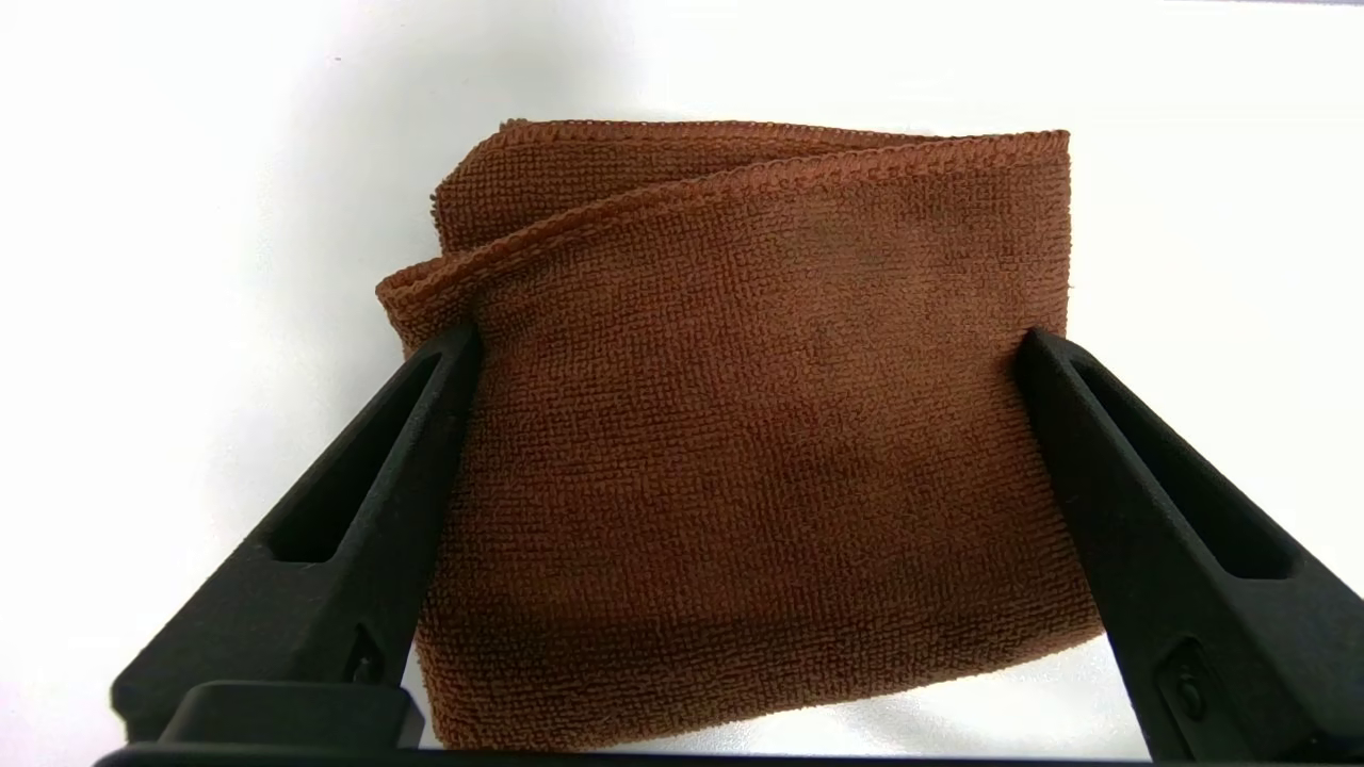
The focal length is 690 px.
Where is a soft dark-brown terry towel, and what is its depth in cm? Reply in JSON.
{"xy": [754, 539], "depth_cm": 10.4}
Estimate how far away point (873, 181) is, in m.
0.110
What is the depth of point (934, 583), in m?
0.102
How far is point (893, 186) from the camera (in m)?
0.110
